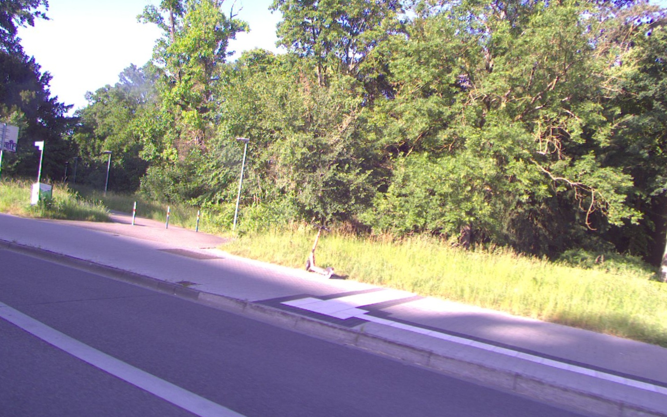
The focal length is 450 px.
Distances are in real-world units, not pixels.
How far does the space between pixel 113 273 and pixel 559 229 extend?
97.8ft

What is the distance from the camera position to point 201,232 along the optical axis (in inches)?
864

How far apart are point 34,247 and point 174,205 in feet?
81.7

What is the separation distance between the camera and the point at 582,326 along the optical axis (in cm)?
866

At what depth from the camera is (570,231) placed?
30768mm

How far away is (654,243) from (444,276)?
143 feet

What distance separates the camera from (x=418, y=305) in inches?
342

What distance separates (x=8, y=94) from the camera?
38187 millimetres

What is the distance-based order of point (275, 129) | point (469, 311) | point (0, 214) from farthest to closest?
point (275, 129), point (0, 214), point (469, 311)

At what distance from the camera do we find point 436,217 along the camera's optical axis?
19.2 meters

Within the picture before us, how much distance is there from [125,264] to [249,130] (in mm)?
15264

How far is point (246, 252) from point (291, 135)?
27.9ft

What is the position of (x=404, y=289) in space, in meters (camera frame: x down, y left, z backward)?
(1.82, -1.67, -10.51)

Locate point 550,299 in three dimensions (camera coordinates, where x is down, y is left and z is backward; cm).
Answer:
(187, -463, -957)

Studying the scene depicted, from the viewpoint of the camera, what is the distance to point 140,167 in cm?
4605

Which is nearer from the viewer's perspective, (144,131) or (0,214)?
(0,214)

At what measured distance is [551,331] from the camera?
7815mm

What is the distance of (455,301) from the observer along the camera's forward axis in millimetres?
9804

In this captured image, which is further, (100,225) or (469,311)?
(100,225)

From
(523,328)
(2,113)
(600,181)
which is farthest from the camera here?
(2,113)

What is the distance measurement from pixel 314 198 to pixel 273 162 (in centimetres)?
260

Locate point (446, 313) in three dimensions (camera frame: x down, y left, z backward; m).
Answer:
(1.85, -2.08, -8.23)

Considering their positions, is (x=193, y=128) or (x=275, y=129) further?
(x=193, y=128)
